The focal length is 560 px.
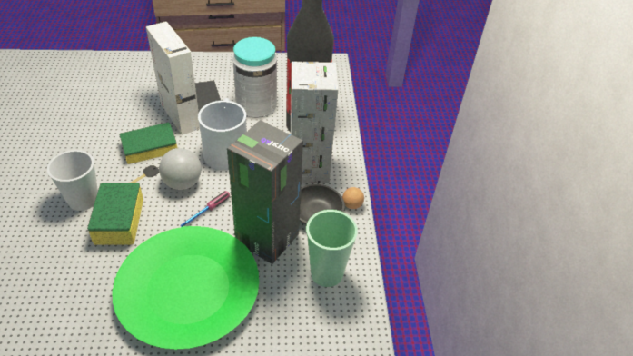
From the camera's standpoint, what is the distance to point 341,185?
0.94 m

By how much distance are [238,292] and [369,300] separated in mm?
183

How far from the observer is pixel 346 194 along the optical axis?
2.903 feet

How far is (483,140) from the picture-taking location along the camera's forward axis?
3.932 feet

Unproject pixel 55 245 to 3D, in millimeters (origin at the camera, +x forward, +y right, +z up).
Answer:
(824, -385, -100)

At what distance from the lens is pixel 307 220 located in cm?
87.7

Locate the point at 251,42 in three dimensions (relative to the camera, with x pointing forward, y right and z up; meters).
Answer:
(0.991, -0.115, 0.240)

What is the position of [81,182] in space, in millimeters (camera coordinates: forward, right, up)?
(823, -347, -6)

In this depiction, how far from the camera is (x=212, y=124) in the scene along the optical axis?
964 mm

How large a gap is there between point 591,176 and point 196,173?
0.58 m

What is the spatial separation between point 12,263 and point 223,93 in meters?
0.48

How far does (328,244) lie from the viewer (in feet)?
2.64

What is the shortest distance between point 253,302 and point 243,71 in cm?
41.7

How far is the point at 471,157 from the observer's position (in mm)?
1270

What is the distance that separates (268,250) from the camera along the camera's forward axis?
80.1 centimetres

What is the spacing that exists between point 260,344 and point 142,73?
0.65 meters

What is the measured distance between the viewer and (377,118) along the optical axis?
226.5cm
